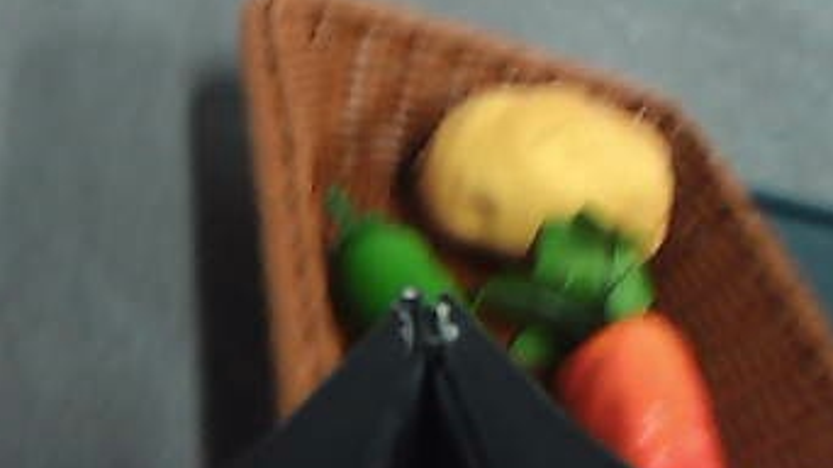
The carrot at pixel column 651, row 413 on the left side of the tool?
No.
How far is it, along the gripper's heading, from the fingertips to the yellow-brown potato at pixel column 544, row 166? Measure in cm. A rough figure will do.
22 cm.
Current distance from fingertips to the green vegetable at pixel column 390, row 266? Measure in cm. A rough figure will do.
19 cm.
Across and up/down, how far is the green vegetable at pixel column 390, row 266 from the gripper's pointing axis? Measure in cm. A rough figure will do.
Left by 1 cm, down by 8 cm.
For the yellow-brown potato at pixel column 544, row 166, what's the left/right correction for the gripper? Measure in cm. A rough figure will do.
Right by 4 cm.
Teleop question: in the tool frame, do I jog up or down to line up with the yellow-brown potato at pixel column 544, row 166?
Down.
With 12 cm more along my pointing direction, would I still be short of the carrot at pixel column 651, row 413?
Yes.
